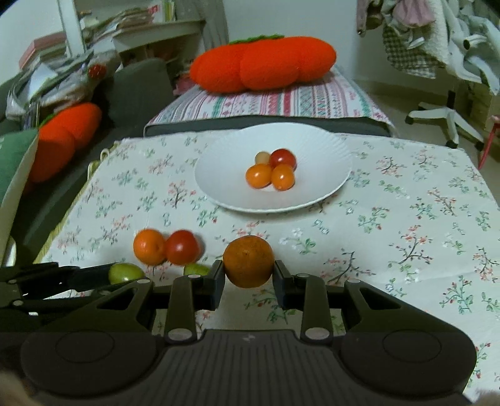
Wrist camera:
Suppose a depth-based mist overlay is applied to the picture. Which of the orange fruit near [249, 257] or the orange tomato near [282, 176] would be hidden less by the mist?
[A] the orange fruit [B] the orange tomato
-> A
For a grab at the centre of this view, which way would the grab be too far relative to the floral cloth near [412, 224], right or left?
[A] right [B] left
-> B
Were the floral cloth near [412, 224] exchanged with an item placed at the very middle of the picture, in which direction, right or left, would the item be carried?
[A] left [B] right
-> B
